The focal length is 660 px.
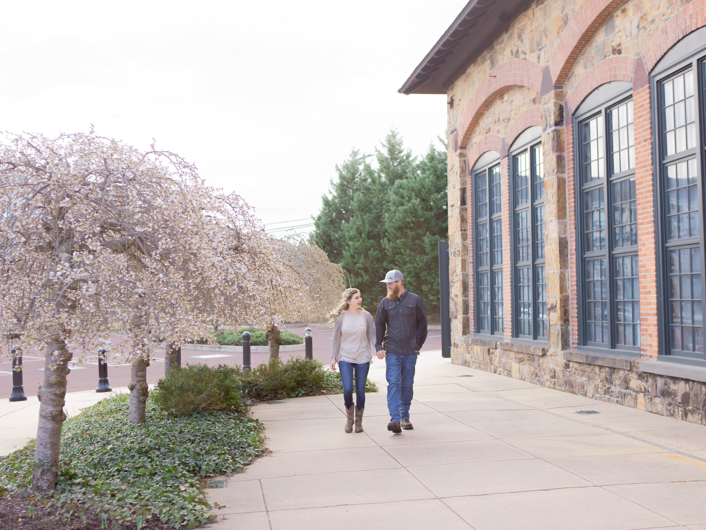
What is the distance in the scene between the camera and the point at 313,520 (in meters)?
4.62

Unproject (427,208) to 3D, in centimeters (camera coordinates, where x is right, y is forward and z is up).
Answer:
(415, 3674, 312)

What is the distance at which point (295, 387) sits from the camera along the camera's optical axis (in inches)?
443

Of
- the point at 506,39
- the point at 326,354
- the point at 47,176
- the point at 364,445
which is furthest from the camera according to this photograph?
the point at 326,354

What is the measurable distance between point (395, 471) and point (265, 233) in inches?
137

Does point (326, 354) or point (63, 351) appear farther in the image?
point (326, 354)

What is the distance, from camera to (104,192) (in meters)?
5.28

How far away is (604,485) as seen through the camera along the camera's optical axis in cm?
526

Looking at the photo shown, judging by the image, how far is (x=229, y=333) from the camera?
90.3 feet

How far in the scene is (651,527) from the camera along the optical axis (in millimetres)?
4262

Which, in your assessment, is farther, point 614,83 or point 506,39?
point 506,39

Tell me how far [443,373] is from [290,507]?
9.63 m

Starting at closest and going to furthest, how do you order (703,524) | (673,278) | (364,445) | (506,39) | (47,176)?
(703,524) < (47,176) < (364,445) < (673,278) < (506,39)

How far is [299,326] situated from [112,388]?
32457 millimetres

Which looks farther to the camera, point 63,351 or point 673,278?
point 673,278

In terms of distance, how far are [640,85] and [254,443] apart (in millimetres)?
6774

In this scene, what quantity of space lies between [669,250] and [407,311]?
358cm

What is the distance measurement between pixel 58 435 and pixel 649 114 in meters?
7.88

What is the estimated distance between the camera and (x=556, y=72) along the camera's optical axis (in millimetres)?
10893

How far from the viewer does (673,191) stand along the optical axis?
8415 millimetres

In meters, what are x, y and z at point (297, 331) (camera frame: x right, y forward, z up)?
(-3.51, 41.82, -4.18)

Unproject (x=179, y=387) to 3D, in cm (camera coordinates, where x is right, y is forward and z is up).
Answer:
(-227, 866, -160)

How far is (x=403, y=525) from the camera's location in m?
4.45
